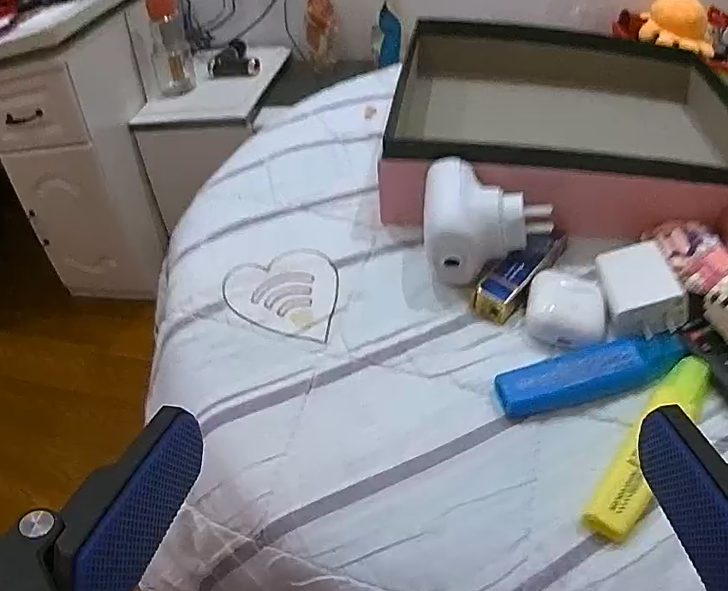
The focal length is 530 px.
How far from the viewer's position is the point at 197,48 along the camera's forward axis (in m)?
1.277

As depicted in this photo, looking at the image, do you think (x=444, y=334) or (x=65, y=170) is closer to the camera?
(x=444, y=334)

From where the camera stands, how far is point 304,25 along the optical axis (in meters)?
1.242

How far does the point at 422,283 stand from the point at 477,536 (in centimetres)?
14.2

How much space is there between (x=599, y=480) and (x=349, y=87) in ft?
1.311

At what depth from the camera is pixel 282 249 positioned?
31.1cm

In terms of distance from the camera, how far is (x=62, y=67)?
819mm

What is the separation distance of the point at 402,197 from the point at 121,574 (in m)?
0.267

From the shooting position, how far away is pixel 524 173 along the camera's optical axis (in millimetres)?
286

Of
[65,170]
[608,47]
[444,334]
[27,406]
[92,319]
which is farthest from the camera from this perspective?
[92,319]

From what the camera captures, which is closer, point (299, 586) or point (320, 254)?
point (299, 586)

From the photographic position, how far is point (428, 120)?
0.410 meters

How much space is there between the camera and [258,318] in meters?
0.276

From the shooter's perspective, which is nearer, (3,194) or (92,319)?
(92,319)

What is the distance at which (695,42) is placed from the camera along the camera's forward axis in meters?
0.921

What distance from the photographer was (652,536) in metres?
0.177

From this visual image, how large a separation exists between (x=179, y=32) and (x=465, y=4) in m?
0.692

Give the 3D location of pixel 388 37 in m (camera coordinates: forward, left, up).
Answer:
(1.100, -0.047, 0.585)

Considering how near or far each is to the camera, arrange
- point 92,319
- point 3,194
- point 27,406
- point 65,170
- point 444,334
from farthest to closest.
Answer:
point 3,194 > point 92,319 > point 27,406 > point 65,170 > point 444,334

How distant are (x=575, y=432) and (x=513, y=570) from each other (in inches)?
2.78

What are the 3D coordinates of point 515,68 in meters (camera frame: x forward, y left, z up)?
(0.452, -0.141, 0.214)

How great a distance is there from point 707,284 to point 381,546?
0.211 m

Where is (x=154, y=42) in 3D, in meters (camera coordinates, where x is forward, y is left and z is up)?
(1.029, 0.487, 0.557)
